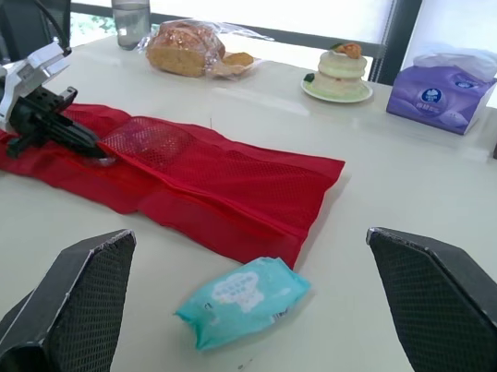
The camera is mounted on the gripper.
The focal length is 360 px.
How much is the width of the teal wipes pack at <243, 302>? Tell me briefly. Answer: It's about 1.9 inches across.
